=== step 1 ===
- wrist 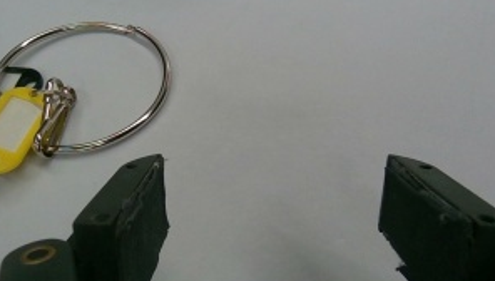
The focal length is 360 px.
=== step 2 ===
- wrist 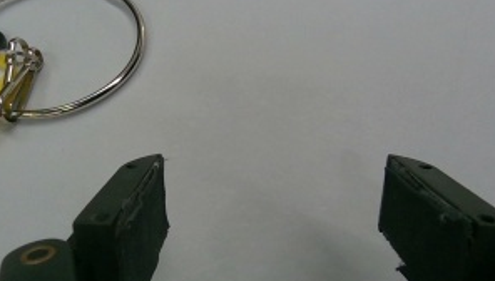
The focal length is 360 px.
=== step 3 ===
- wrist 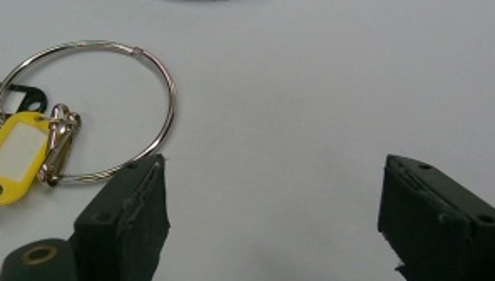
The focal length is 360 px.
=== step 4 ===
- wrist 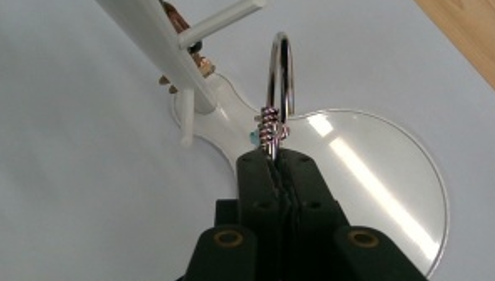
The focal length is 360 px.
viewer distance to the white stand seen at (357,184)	301 mm
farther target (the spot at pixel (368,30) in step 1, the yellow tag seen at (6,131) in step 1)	The spot at pixel (368,30) in step 1
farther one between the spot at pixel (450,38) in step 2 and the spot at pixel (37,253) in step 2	The spot at pixel (450,38) in step 2
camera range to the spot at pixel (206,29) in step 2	178 mm
